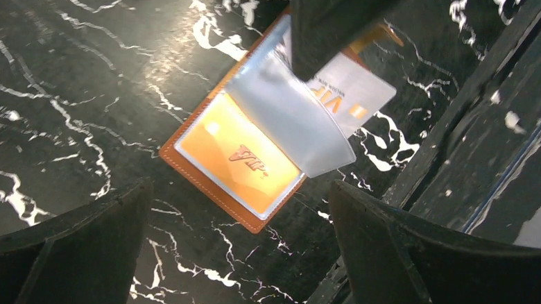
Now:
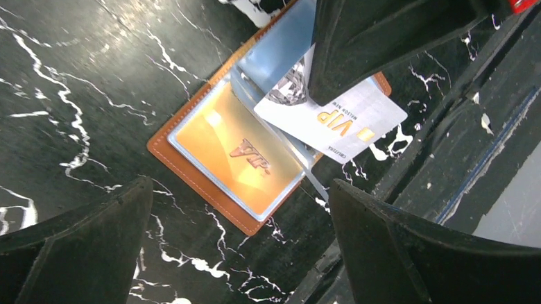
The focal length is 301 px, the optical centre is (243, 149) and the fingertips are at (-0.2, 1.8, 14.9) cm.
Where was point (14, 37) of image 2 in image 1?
[50, 102]
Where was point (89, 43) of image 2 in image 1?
[104, 97]
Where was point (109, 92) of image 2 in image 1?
[122, 134]
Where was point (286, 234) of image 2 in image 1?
[292, 247]
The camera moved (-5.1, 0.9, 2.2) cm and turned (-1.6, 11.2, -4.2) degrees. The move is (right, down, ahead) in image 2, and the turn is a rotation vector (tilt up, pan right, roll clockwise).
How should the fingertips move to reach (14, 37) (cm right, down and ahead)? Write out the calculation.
Match in image 1: (50, 102)
Lens distortion: small
With the camera's turn undone = (50, 102) rotated by (1.6, -11.2, 4.2) degrees = (-43, 66)
Disparity in x = -43 − 14 = -57 px
Pixels from centre = -43 − 243 = -286 px
Depth = (focal length × move right − pixels from centre × move ahead) ÷ disparity = (301 × (-5.1) − (-286) × 2.2) ÷ (-57) = (-1535.1 − (-629.2)) ÷ (-57) = -905.9 ÷ (-57) = 15.9 cm
Right of the camera ≈ -12.3 cm
Down from the camera ≈ -6.0 cm
From the fingertips = (right, down, depth) − fingertips = (-12.3, -6.0, 15.9) − (-0.2, 1.8, 14.9) = (-12.1, -7.8, 1.0) cm
Would the fingertips close on that exact spot? no
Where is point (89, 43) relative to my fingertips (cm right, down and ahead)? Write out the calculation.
Match in image 1: (104, 97)
Lens distortion: small
With the camera's turn undone = (104, 97) rotated by (1.6, -11.2, 4.2) degrees = (29, 68)
Disparity in x = 29 − 89 = -60 px
Pixels from centre = 29 − 243 = -214 px
Depth = (focal length × move right − pixels from centre × move ahead) ÷ disparity = (301 × (-5.1) − (-214) × 2.2) ÷ (-60) = (-1535.1 − (-470.8)) ÷ (-60) = -1064.3 ÷ (-60) = 17.7 cm
Right of the camera = (x − centre x) × depth ÷ focal length = (89 − 243) × 17.7 ÷ 301 = -9.1 cm
Down from the camera = (y − centre y) × depth ÷ focal length = (43 − 149) × 17.7 ÷ 301 = -6.2 cm
From the fingertips = (right, down, depth) − fingertips = (-9.1, -6.2, 17.7) − (-0.2, 1.8, 14.9) = (-8.9, -8.0, 2.8) cm
Would the fingertips close on that exact spot? no
